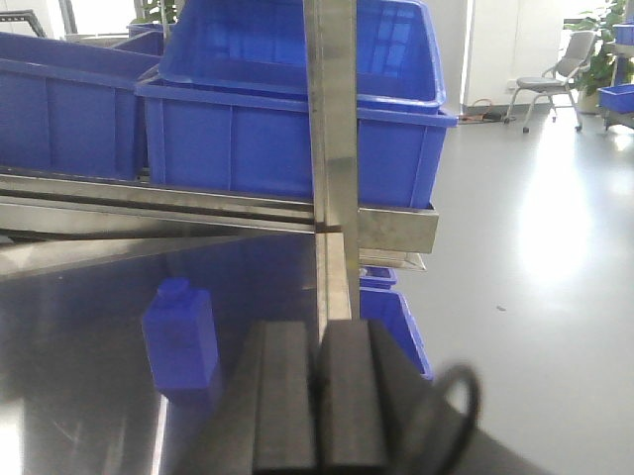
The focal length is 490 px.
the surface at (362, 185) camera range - 74.8 cm
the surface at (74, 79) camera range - 73.5 cm
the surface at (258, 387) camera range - 9.2 cm
